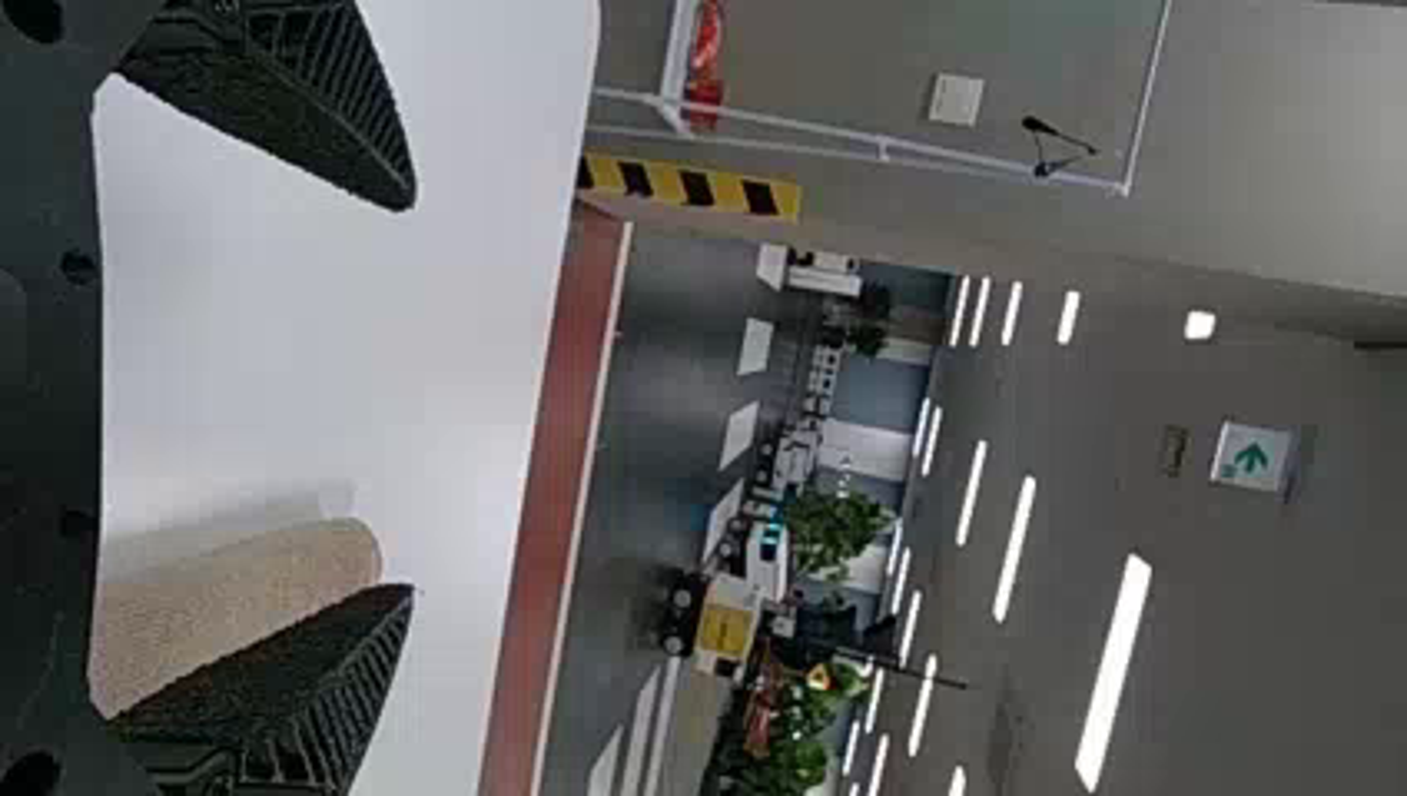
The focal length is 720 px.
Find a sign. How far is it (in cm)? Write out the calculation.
Pixel: (1252, 449)
Edges: (1247, 485), (1258, 430)
Span in pixels = √((1258 - 1247)² + (485 - 430)²) = 56 px
Real span ≈ 20.8 cm
Depth = focal length · real span / span in pixels = 720 · 20.8 / 56 = 267.4 cm
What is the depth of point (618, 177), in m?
2.149
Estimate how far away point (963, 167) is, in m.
1.874
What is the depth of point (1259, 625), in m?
2.677
